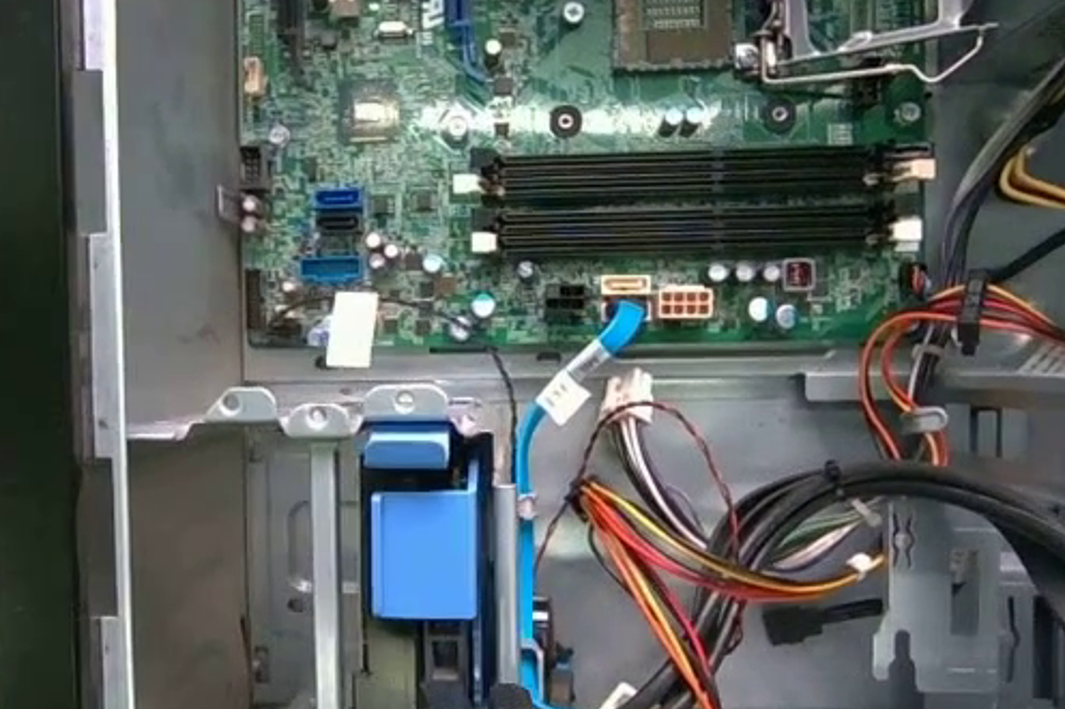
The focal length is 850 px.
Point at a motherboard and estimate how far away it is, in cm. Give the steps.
Position in the image: (522, 121)
Opposite edges: (241, 107), (928, 107)
Apparent size = 928 - 241 = 687 px
Actual size: about 24.7 cm
Distance from the camera = focal length * actual size / apparent size = 850 * 24.7 / 687 = 30.6 cm
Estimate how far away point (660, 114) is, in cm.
30.4
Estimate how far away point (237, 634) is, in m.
0.310
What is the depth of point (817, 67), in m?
0.295
